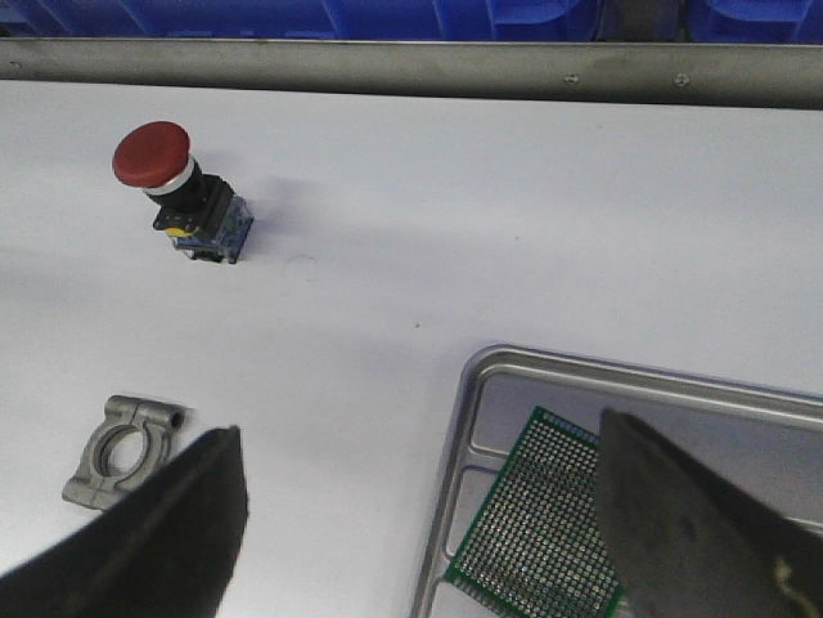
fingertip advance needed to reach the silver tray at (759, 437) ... 4.7 inches.
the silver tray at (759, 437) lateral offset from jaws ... Right 5.3 inches.
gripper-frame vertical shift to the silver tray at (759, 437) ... Down 2.8 inches.
